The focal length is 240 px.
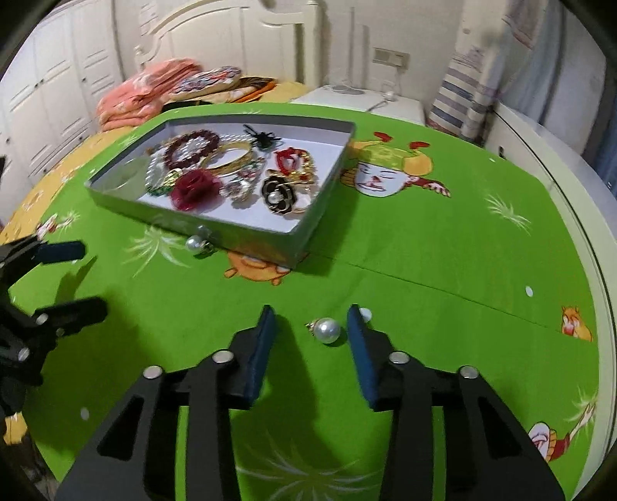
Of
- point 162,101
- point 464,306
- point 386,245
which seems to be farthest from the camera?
point 162,101

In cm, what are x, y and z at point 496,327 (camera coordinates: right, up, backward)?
(12.4, -4.8, -11.6)

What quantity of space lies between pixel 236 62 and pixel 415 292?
153.5 cm

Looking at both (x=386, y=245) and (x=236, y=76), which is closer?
(x=386, y=245)

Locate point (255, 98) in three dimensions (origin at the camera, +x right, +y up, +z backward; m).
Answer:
(-0.247, 0.712, -0.893)

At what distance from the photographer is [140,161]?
229 mm

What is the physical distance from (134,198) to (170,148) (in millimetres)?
86

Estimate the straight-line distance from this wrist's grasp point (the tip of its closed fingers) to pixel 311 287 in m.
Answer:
0.02

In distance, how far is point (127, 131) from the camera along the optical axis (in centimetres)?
90.7

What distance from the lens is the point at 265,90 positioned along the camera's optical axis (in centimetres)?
93.3

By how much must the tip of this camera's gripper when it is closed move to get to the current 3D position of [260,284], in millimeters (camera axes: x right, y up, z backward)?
(-32, 18, -13)

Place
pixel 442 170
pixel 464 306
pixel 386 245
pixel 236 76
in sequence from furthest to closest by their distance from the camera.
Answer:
pixel 236 76 → pixel 442 170 → pixel 386 245 → pixel 464 306

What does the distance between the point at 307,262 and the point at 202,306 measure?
7.2 cm

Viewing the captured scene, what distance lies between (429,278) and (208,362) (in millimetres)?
135

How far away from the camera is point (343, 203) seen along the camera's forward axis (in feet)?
0.61

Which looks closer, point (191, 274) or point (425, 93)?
point (191, 274)

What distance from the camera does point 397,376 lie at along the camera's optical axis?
0.227 feet

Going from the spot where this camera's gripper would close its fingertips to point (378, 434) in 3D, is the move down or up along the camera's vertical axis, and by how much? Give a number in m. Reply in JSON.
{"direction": "down", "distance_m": 0.051}

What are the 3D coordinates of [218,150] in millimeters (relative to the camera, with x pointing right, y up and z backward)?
(-104, 120, -239)

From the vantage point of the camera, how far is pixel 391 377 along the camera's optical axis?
0.07 meters

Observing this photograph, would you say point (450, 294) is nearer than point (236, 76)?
Yes

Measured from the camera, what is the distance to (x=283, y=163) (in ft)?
0.65

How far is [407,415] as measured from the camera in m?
0.05

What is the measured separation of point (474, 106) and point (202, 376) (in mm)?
786

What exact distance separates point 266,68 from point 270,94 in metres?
0.31

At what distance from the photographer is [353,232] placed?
0.17m

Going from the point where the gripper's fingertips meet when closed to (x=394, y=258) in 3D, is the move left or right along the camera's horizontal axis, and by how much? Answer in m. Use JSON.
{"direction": "right", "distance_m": 0.055}
